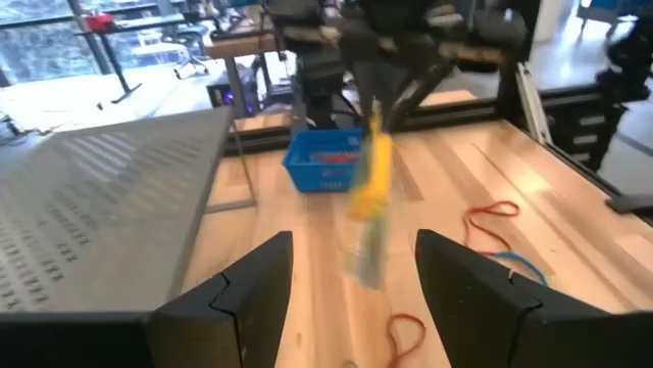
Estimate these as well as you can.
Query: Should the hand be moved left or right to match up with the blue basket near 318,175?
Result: Easy: left.
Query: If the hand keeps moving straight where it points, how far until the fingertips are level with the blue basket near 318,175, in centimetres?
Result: Still 37.0 cm.
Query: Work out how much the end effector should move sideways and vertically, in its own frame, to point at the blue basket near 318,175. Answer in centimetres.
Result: You'd move 2.6 cm left and 9.5 cm down.
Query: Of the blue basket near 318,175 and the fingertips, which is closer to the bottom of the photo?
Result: The fingertips are closer to the bottom edge than the blue basket near 318,175.
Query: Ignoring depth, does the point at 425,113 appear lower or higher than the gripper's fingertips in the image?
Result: The point at 425,113 is higher in the image.
